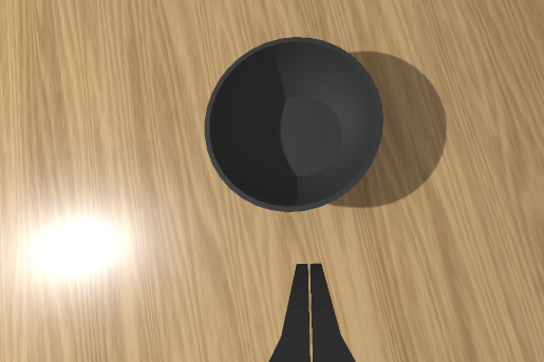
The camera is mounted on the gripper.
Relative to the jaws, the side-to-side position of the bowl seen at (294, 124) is 0.008 metres to the left.
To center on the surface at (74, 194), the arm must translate left.
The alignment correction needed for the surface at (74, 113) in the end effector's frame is 0.174 metres to the left and 0.017 metres up.
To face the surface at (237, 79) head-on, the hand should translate 0.043 metres to the left and 0.046 metres up.
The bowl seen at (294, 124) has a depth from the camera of 0.236 metres.
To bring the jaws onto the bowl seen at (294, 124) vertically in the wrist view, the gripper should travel 0.016 metres up.
